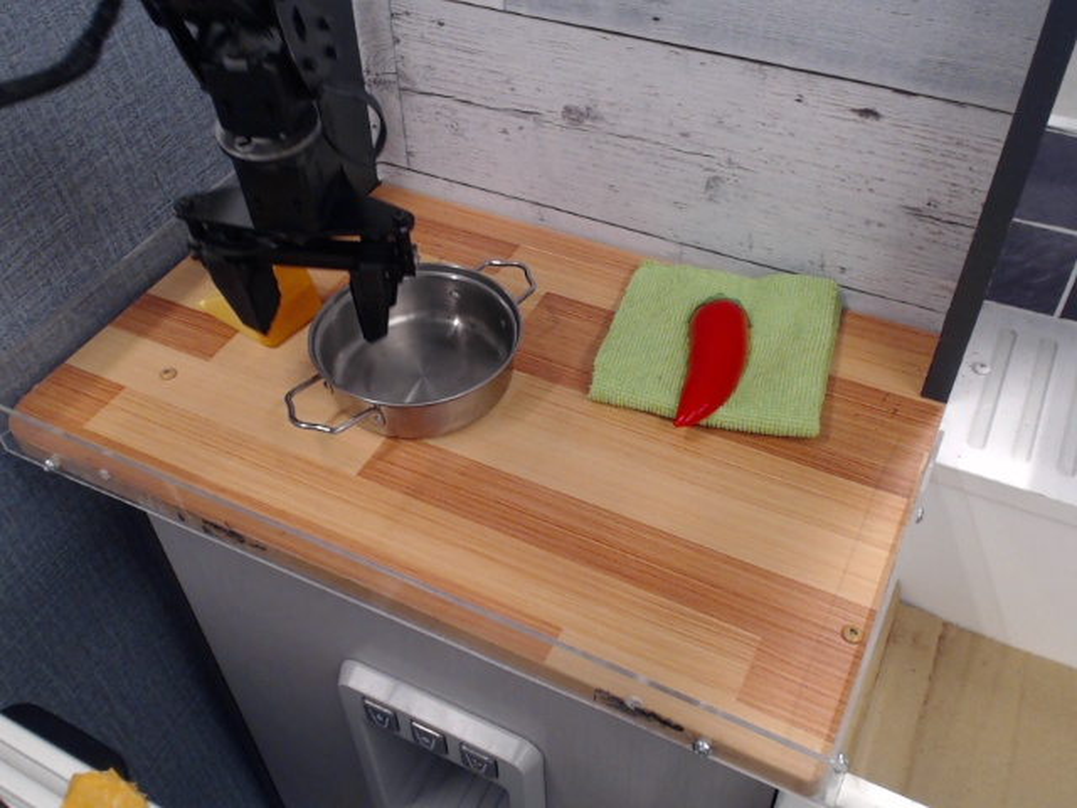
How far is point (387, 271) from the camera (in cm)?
44.3
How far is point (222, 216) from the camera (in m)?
0.43
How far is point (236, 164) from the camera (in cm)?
38.8
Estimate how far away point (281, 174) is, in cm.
39.9
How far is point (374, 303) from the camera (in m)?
0.45
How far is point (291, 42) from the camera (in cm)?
35.3
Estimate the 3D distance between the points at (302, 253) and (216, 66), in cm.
9.7
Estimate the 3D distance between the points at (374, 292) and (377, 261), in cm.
1.5
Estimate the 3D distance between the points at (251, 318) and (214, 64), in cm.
13.5
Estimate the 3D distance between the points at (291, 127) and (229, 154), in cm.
2.6
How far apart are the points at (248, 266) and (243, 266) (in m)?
0.01
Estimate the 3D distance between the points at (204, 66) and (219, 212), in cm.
8.0
